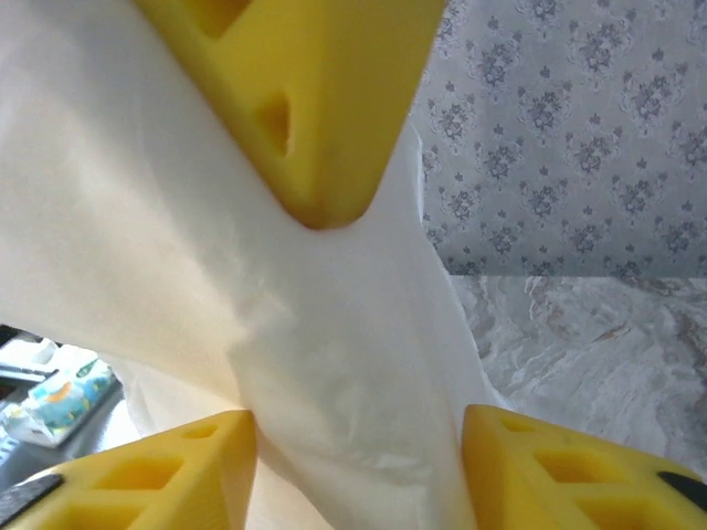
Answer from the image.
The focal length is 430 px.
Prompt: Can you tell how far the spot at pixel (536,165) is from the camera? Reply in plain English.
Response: I'd say 590 mm.

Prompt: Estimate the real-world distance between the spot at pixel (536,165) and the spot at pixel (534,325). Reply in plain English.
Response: Just about 219 mm.

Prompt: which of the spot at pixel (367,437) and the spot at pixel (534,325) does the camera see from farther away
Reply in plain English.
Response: It would be the spot at pixel (534,325).

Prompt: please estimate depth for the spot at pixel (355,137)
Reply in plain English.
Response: It's about 52 mm away.

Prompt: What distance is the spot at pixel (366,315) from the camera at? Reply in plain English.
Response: It's about 63 mm away.

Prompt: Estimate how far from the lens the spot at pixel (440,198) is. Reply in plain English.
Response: Depth: 664 mm.

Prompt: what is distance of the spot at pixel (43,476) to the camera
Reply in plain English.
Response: Its depth is about 65 mm.

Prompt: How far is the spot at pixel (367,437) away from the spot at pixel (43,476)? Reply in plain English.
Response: It comes to 50 mm.

